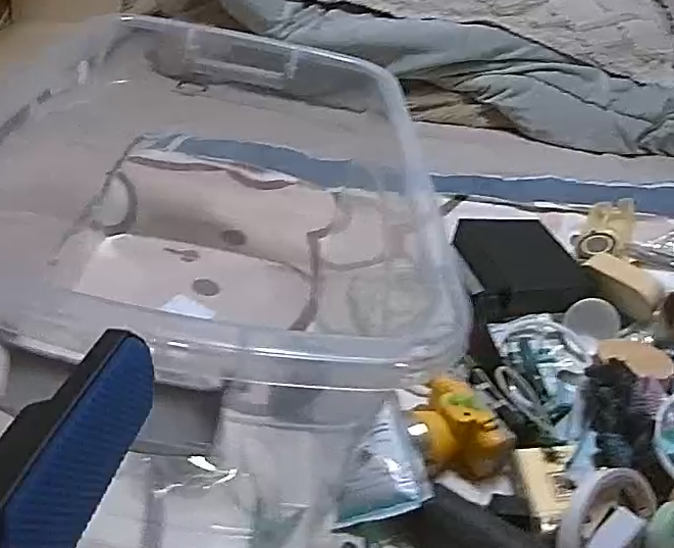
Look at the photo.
the spot at pixel (435, 532) z distance from camera (cm):
35.4
the spot at pixel (449, 340) z distance from camera (cm):
23.2
the spot at pixel (501, 182) z distance from camera (cm):
76.1
the spot at pixel (558, 299) z distance from camera (cm):
51.5
